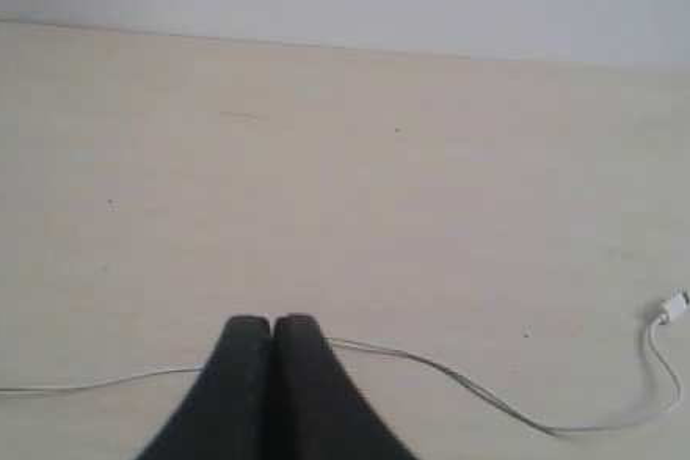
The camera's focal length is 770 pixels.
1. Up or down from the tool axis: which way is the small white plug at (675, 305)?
down
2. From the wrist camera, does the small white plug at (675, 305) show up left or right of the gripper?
right
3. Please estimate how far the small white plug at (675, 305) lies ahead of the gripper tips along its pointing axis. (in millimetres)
274
